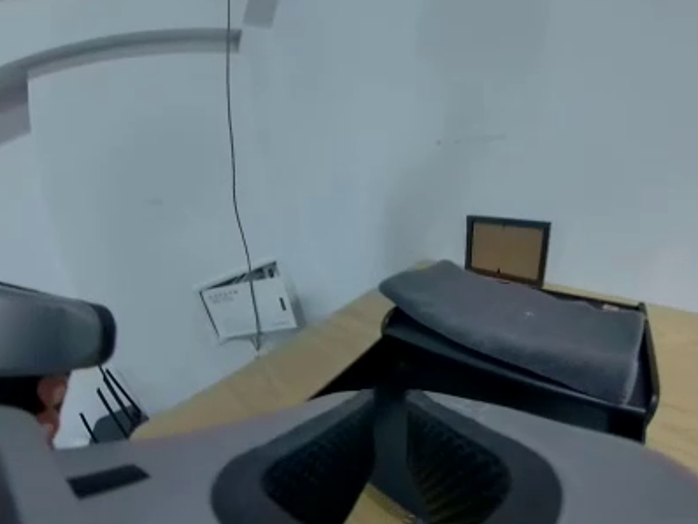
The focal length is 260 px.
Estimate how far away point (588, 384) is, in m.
0.152
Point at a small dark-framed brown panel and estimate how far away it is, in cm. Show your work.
Pixel: (507, 249)
Edge pixels: (466, 248), (547, 254)
Apparent span = √((547 - 466)² + (254 - 248)²) = 81 px
Real span ≈ 14.4 cm
Distance = focal length × real span / apparent span = 260 × 14.4 / 81 = 46.2 cm
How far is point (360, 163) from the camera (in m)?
0.625
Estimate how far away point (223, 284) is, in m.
0.796
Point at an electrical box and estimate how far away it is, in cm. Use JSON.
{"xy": [249, 302], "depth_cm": 81.0}
